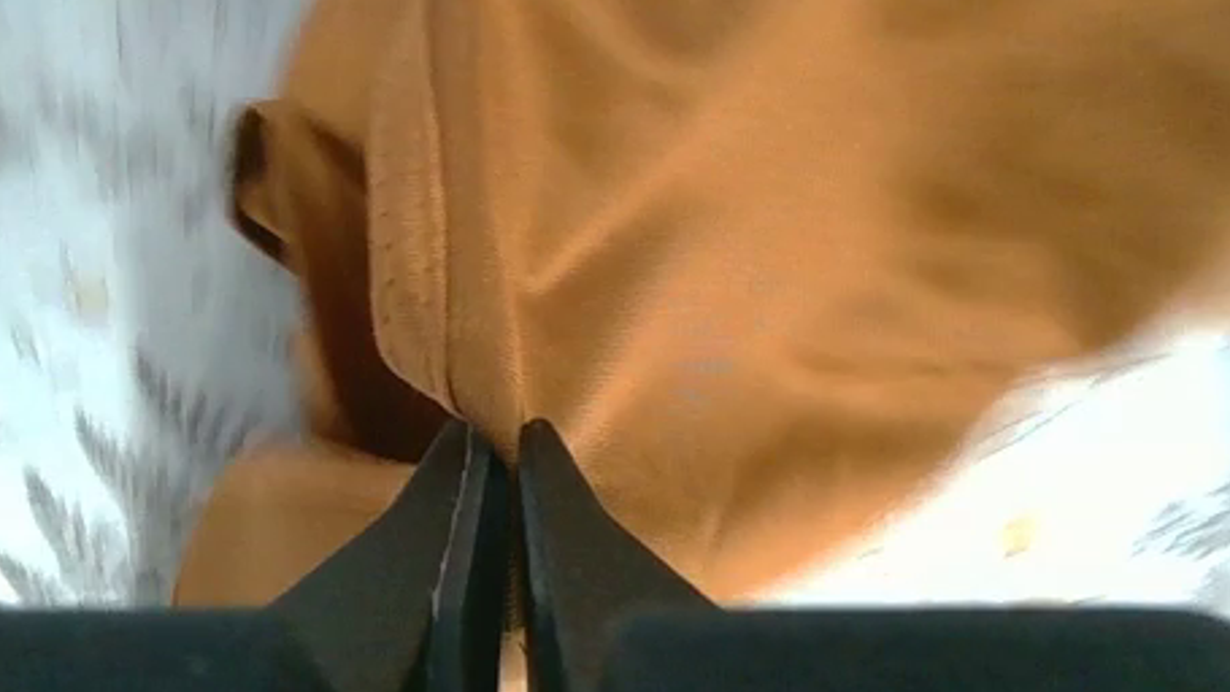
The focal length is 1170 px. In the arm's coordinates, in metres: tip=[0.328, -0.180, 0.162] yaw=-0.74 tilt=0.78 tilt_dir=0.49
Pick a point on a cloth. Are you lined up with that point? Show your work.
Cloth: pixel (893, 106)
Where the gripper would land if lowered vertically: (313, 267)
Error right in the image ≈ 0.077 m
Error up in the image ≈ 0.042 m
Image right, in the arm's axes = (cos(yaw), sin(yaw)) = (cos(-0.74), sin(-0.74)) = (0.738, -0.674)
Image up, in the arm's axes = (-sin(yaw), cos(yaw)) = (0.674, 0.738)
Move = error right · image right + error up · image up = 0.077 · (0.738, -0.674) + 0.042 · (0.674, 0.738) = (0.085, -0.021) m
Goal = tip + move = (0.328, -0.180) + (0.085, -0.021) = (0.413, -0.201) m
Distance to move = √(0.085² + (-0.021)²) = 0.088 m
Lined up (within 0.02 m)? 0.088 ≥ 0.02, so no
